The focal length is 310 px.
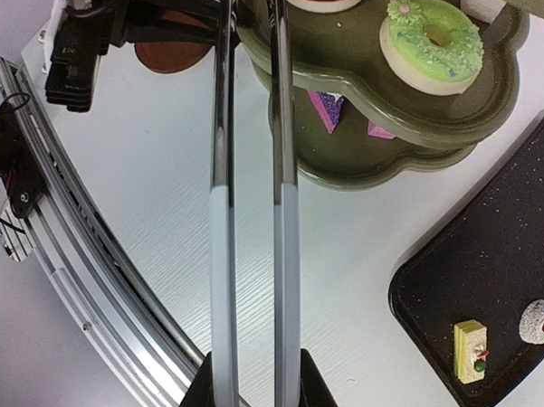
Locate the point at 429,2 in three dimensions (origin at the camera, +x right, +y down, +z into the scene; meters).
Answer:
(0.100, -0.127, 0.151)

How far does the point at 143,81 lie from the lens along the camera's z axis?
1.135 feet

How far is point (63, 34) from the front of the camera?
10.8 centimetres

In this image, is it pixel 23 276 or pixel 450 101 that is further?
pixel 23 276

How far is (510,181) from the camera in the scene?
11.53 inches

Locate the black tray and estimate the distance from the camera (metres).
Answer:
(493,279), 0.291 metres

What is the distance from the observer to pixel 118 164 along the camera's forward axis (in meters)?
0.34

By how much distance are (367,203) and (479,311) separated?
18.9 centimetres

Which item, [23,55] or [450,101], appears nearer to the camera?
[450,101]

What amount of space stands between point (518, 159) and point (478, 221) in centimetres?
9.7

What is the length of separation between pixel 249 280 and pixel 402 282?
16.3 centimetres

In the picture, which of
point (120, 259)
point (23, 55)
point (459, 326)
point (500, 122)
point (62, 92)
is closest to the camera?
point (62, 92)

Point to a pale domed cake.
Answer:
[539, 323]

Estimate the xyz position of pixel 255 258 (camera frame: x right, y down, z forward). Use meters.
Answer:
(-0.017, 0.057, 0.322)

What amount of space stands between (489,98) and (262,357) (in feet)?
1.07

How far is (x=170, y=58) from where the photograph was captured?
0.34 meters

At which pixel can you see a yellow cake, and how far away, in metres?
(471,350), 0.259 metres

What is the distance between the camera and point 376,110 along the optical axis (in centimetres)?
16.7

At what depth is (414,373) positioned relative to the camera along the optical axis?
0.30 m

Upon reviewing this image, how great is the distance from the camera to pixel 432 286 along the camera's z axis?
0.30 m
